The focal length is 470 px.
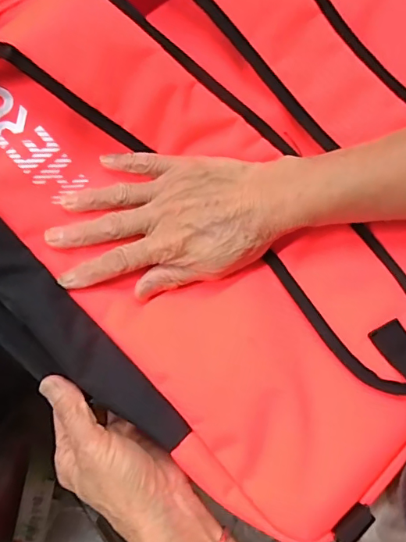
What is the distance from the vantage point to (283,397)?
0.326m

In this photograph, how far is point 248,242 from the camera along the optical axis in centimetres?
33.5

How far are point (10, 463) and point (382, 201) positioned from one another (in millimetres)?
905

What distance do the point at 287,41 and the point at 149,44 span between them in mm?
105

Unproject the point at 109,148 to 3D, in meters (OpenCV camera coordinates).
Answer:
(-0.070, -0.094, 0.358)

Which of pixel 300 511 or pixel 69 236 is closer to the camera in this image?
pixel 300 511

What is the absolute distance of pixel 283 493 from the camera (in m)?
0.312

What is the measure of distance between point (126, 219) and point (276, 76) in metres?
0.158

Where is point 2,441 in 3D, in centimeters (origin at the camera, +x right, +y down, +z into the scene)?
(-37.8, 32.2, 94.0)

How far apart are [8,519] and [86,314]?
784 mm

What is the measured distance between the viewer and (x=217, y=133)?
0.356m

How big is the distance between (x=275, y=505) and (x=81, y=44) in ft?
1.073

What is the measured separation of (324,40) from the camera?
348mm

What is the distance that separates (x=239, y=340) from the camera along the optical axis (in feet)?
1.105

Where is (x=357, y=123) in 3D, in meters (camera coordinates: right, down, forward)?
(0.124, -0.117, 0.361)

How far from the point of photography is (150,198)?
34.4 cm

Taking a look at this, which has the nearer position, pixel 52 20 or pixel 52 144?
pixel 52 20

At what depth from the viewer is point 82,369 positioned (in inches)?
13.23

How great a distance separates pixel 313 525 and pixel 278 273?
0.169 metres

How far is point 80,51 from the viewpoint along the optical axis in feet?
1.017

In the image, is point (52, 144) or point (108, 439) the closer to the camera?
point (108, 439)
